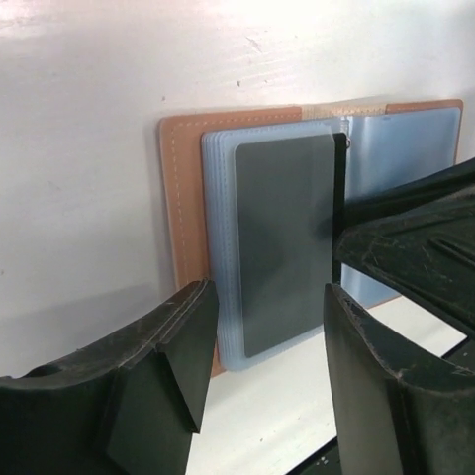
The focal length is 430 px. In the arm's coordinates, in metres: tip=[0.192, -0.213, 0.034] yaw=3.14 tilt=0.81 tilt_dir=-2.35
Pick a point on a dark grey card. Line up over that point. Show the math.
Dark grey card: at (283, 167)
Where the gripper would land: (242, 272)
Error right in the picture ≈ 0.019 m
Error up in the picture ≈ 0.038 m
Picture right, in the arm's axes = (cos(yaw), sin(yaw)) = (cos(3.14), sin(3.14)) = (-1.000, 0.002)
Picture up, in the arm's axes = (-sin(yaw), cos(yaw)) = (-0.002, -1.000)
Move = error right × picture right + error up × picture up = 0.019 × (-1.000, 0.002) + 0.038 × (-0.002, -1.000) = (-0.019, -0.038) m
Target = tip + move = (0.192, -0.213) + (-0.019, -0.038) = (0.173, -0.251) m
Distance to move = √((-0.019)² + (-0.038)²) = 0.042 m
Lined up already (within 0.02 m)? 0.042 ≥ 0.02, so no
